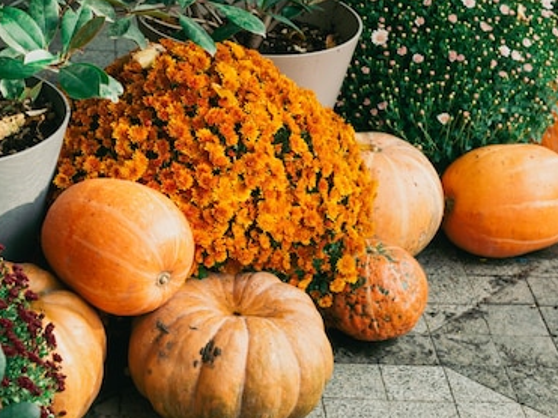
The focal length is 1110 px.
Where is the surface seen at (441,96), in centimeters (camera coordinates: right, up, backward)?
(55, 38, -374)

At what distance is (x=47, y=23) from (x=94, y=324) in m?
0.75

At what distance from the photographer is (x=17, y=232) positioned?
112 inches

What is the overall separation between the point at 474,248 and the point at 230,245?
1.05 metres

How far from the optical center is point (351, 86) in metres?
3.85

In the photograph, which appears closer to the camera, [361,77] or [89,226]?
[89,226]

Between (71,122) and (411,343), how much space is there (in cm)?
117

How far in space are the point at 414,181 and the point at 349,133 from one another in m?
0.36

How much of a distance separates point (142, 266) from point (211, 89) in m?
0.59

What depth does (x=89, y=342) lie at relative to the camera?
106 inches

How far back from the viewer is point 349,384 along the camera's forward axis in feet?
9.98

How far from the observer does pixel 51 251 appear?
2768 millimetres

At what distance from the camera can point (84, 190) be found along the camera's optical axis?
2.79 m

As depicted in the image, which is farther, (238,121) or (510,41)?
(510,41)

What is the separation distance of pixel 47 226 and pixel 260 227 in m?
0.56

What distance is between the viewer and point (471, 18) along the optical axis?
383cm

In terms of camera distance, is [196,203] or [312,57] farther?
[312,57]

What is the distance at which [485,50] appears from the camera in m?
3.77

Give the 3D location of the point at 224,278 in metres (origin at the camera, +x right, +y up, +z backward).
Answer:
(-0.15, -0.19, -2.99)

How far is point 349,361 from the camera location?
3.14 meters

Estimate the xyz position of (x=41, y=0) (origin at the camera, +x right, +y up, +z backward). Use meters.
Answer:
(-0.56, 0.49, -2.57)
